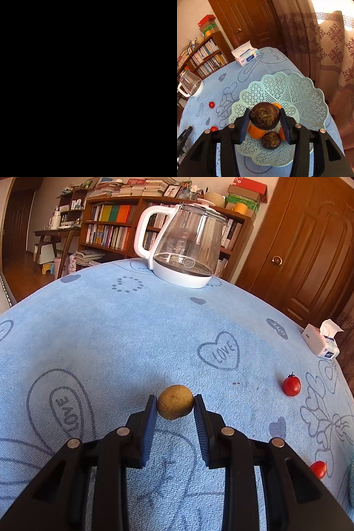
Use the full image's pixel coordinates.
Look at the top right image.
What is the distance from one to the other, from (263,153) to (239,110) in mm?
122

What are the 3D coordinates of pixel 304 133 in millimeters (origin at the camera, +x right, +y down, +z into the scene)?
(36, 42, 64)

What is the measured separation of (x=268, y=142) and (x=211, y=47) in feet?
4.31

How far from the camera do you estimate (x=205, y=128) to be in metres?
0.24

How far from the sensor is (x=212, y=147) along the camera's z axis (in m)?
0.05

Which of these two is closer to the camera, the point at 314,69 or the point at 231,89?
the point at 231,89

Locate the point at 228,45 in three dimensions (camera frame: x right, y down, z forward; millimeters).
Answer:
(-570, -662, 1069)

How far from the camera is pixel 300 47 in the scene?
75.4cm

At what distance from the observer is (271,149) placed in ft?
0.45

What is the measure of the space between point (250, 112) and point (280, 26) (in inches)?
41.89

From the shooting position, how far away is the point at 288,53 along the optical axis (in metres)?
0.99

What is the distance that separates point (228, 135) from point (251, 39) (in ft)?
4.16

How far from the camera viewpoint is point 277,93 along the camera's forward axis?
0.769 feet

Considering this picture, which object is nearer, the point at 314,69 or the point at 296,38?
the point at 296,38

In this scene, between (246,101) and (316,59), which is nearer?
(246,101)

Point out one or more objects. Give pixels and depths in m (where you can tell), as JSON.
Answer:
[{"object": "patterned curtain", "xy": [347, 54]}, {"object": "pale green lattice basket", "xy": [305, 95], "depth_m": 0.183}, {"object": "dark brown fruit", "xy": [264, 116], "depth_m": 0.101}]

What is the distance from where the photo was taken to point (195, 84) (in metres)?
0.43

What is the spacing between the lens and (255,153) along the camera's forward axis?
127 millimetres
